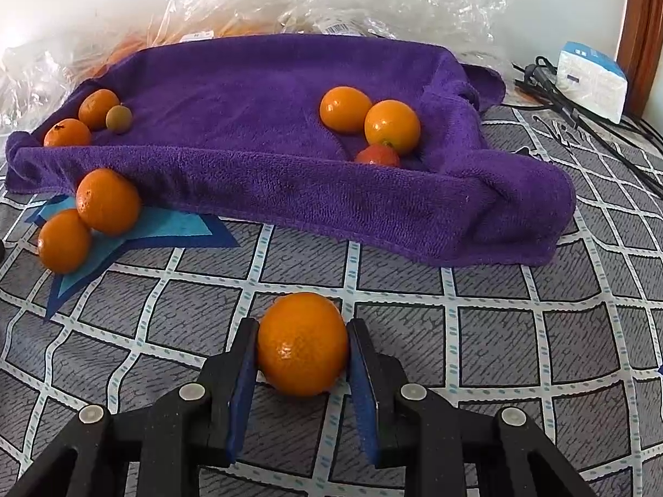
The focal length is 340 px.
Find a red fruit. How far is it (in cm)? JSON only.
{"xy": [382, 155], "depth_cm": 15.8}
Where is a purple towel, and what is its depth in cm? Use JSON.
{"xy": [227, 135], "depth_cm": 21.6}
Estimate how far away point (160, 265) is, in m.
0.154
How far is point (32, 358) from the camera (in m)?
0.118
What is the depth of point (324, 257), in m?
0.149
